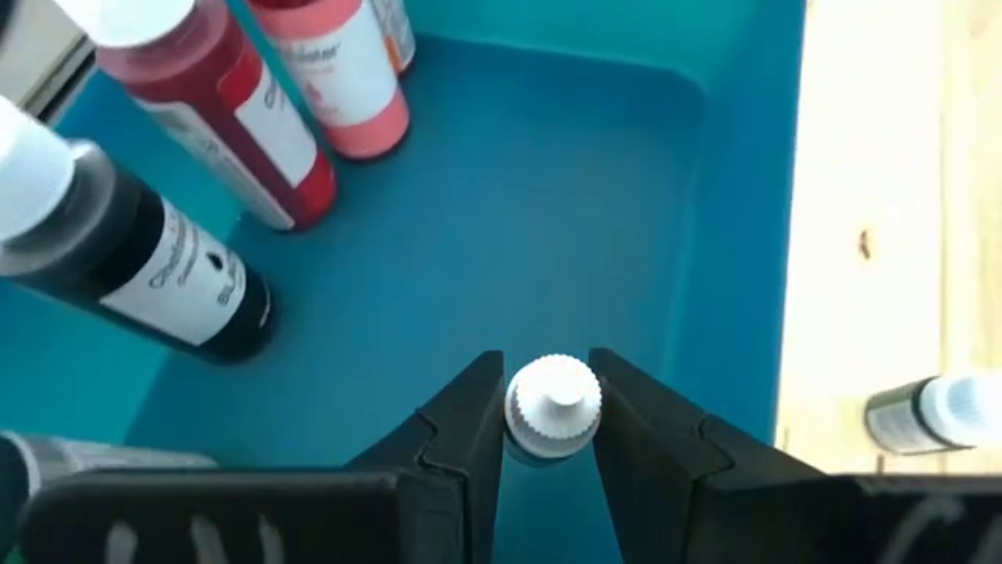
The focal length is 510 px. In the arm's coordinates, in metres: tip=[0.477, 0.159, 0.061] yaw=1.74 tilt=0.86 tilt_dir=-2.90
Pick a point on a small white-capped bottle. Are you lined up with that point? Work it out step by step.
Small white-capped bottle: pixel (551, 403)
Where the gripper would land if lowered straight down: (551, 375)
Offset right in the picture ≈ 0.000 m
Offset up in the picture ≈ -0.013 m
Picture right, in the arm's axes = (cos(yaw), sin(yaw)) = (cos(1.74), sin(1.74)) = (-0.168, 0.986)
Picture up, in the arm's axes = (-sin(yaw), cos(yaw)) = (-0.986, -0.168)
Move = offset right × picture right + offset up × picture up = 0.000 × (-0.168, 0.986) + (-0.013) × (-0.986, -0.168) = (0.013, 0.002) m
New position = tip + move = (0.477, 0.159) + (0.013, 0.002) = (0.490, 0.161) m
Distance to move = √(0.013² + 0.002²) = 0.013 m
Lined up (within 0.02 m)? 0.013 < 0.02, so yes
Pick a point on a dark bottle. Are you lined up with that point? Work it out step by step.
Dark bottle: pixel (149, 257)
Where the gripper would land if lowered straight down: (551, 375)
Offset right in the picture ≈ -0.096 m
Offset up in the picture ≈ 0.028 m
Picture right, in the arm's axes = (cos(yaw), sin(yaw)) = (cos(1.74), sin(1.74)) = (-0.168, 0.986)
Picture up, in the arm's axes = (-sin(yaw), cos(yaw)) = (-0.986, -0.168)
Move = offset right × picture right + offset up × picture up = -0.096 × (-0.168, 0.986) + 0.028 × (-0.986, -0.168) = (-0.011, -0.099) m
New position = tip + move = (0.477, 0.159) + (-0.011, -0.099) = (0.466, 0.060) m
Distance to move = √((-0.011)² + (-0.099)²) = 0.100 m
Lined up (within 0.02 m)? 0.100 ≥ 0.02, so no
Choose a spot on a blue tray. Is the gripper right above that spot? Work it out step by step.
Blue tray: pixel (628, 204)
Where the gripper would land if lowered straight down: (551, 375)
Offset right in the picture ≈ 0.032 m
Offset up in the picture ≈ 0.081 m
Picture right, in the arm's axes = (cos(yaw), sin(yaw)) = (cos(1.74), sin(1.74)) = (-0.168, 0.986)
Picture up, in the arm's axes = (-sin(yaw), cos(yaw)) = (-0.986, -0.168)
Move = offset right × picture right + offset up × picture up = 0.032 × (-0.168, 0.986) + 0.081 × (-0.986, -0.168) = (-0.085, 0.018) m
New position = tip + move = (0.477, 0.159) + (-0.085, 0.018) = (0.392, 0.177) m
Distance to move = √((-0.085)² + 0.018²) = 0.087 m
Lined up (within 0.02 m)? 0.087 ≥ 0.02, so no
